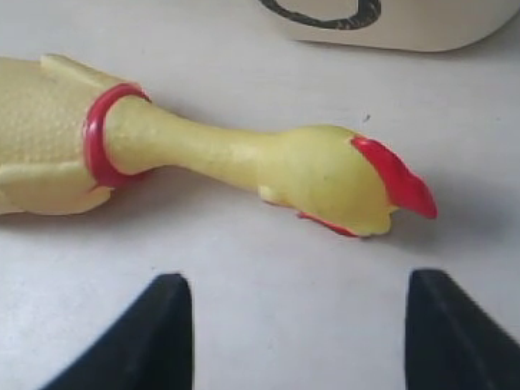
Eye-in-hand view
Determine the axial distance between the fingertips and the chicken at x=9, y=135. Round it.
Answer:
22 cm
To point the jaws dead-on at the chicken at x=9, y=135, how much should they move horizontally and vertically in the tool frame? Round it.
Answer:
left: 14 cm, down: 5 cm
